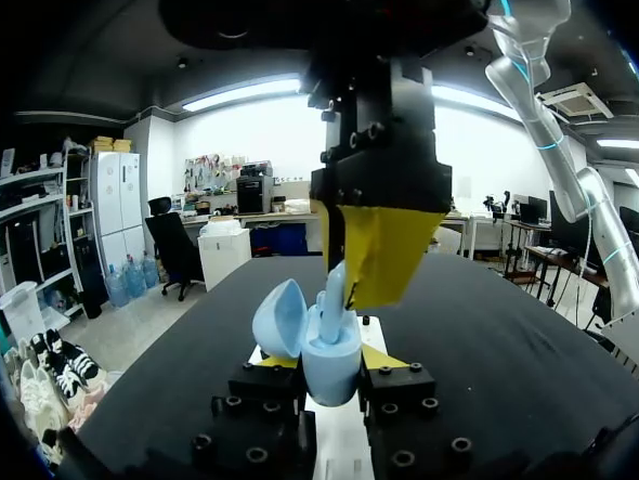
Prompt: Determine whether the light blue earbud case at column 330, row 365 is positioned at a distance of less than 0.53 feet from the camera. Answer yes or no.
Response: yes

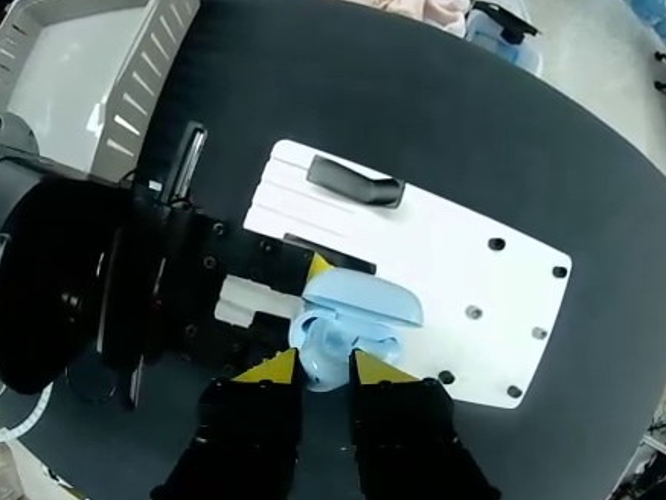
Prompt: Determine whether the point at column 553, row 395 is positioned at a distance of less than 2 feet from the camera. Answer yes or no.
Response: yes

